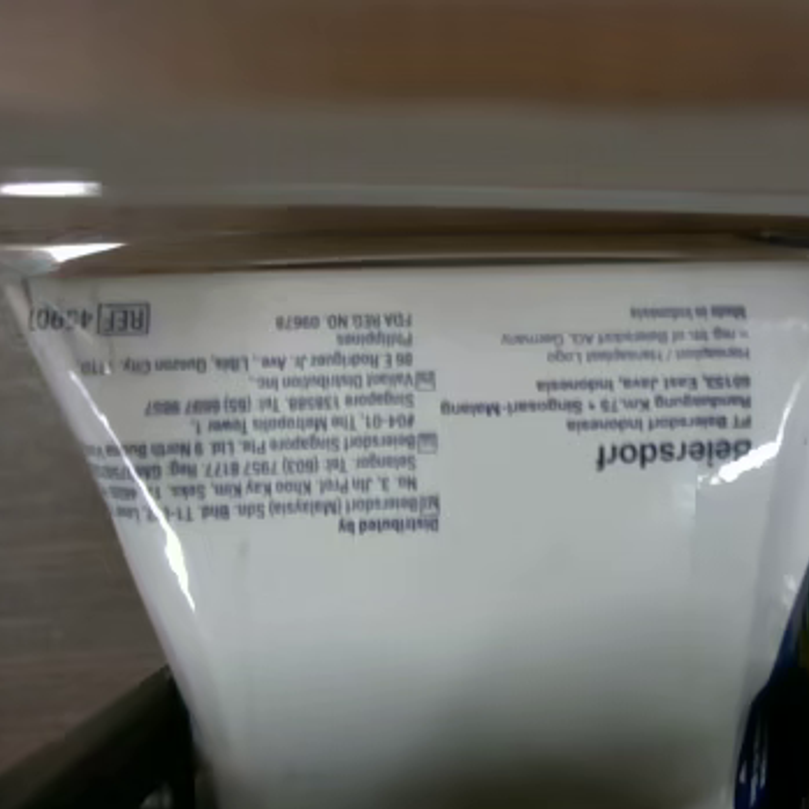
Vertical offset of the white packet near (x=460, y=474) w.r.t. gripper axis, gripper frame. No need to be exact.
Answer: 4 centimeters up.
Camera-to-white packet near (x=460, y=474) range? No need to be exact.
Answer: About 7 centimeters.
